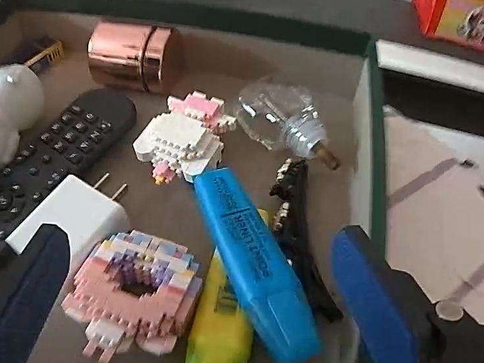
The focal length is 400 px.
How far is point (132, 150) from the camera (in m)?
0.237
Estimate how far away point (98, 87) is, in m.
0.278
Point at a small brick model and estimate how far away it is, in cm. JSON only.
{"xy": [138, 288], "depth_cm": 16.9}
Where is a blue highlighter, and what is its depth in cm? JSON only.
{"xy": [262, 278], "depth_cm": 15.3}
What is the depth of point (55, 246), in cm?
9.7
